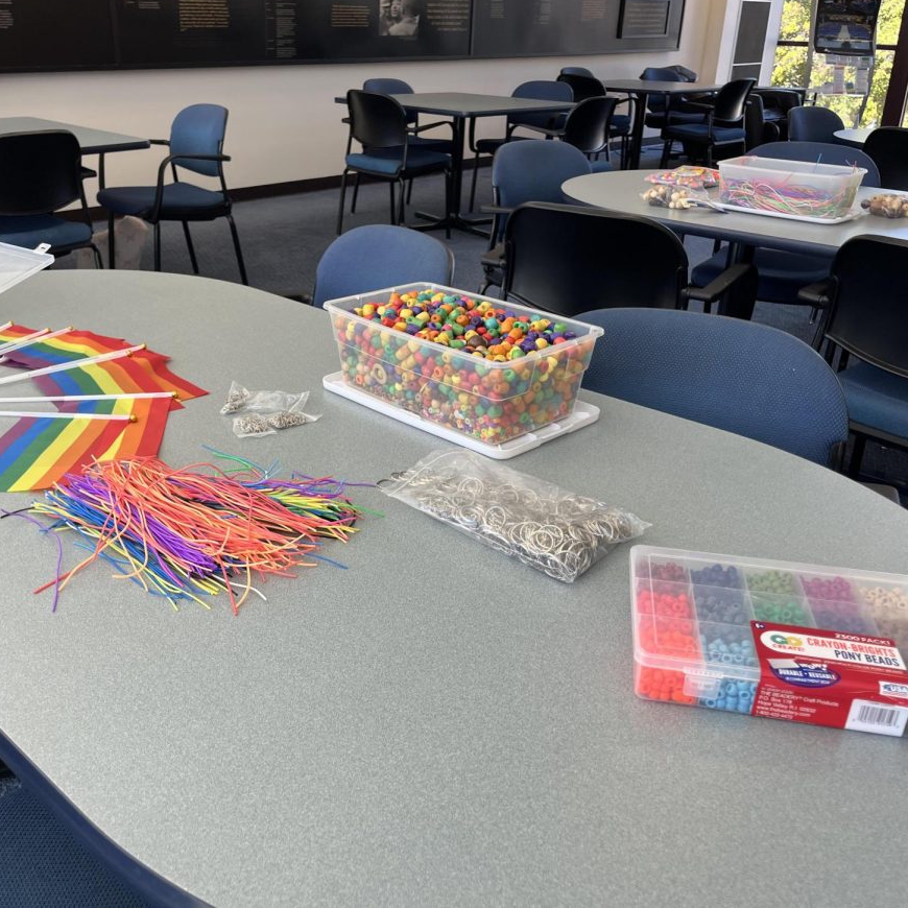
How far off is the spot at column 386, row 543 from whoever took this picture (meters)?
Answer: roughly 1.283 meters
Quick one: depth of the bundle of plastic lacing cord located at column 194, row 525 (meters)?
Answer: roughly 1.281 meters
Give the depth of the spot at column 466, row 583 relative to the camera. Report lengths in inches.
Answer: roughly 48.0 inches
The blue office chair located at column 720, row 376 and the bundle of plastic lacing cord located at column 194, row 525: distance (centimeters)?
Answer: roughly 84.4 centimeters
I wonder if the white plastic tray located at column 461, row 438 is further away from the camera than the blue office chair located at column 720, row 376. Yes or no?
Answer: no
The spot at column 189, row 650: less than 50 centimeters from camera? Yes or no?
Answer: no
